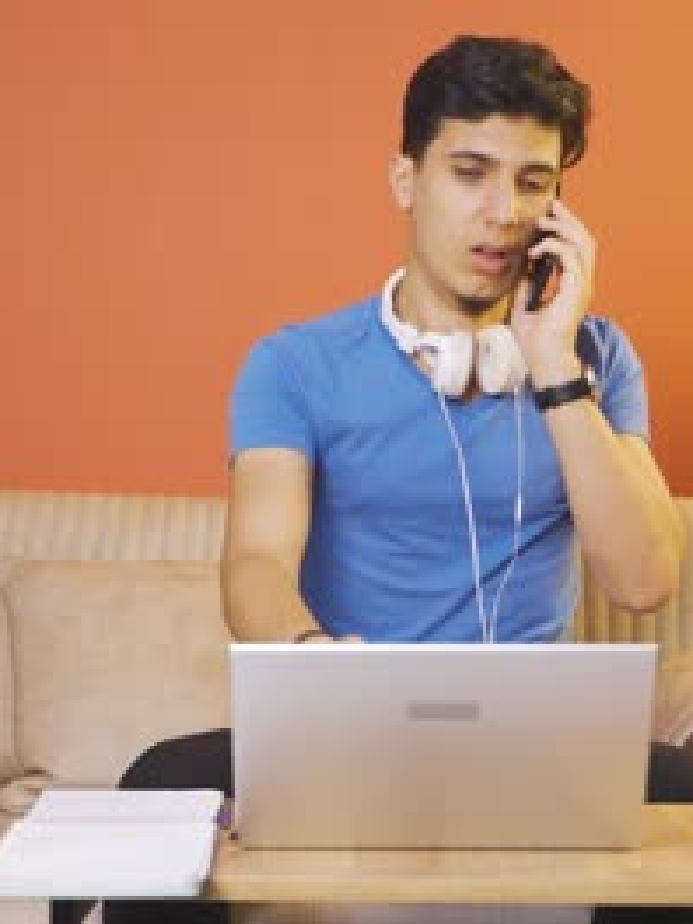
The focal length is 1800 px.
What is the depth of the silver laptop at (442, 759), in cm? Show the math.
Edge pixels: (233, 746), (649, 746)
Actual span ≈ 31.0 cm
Span in the image = 649 - 233 = 416 px
Distance = focal length × actual span / span in the image = 1800 × 31.0 / 416 = 134.1 cm
